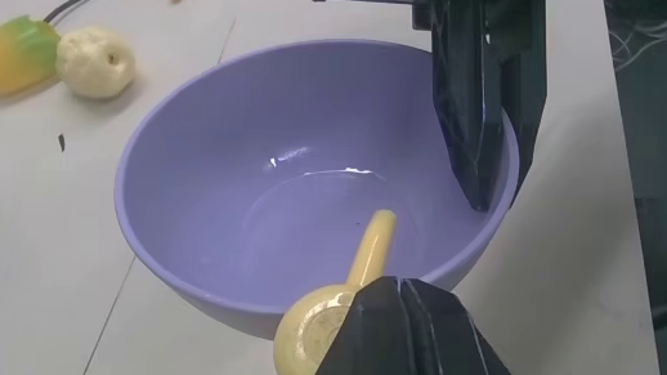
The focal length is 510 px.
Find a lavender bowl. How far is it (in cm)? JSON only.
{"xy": [274, 197], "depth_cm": 22.2}
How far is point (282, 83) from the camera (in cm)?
21.5
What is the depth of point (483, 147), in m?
0.166
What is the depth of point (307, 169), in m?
0.229
